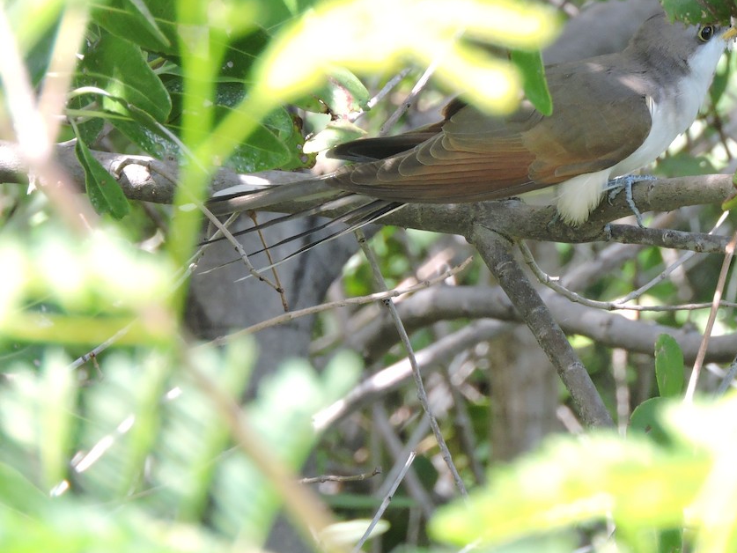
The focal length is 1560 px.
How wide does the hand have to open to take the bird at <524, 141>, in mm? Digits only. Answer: 59
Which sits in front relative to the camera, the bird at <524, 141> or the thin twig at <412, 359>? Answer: thin twig
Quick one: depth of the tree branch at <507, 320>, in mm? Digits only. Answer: 796
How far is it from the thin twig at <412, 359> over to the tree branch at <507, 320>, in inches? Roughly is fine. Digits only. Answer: 6
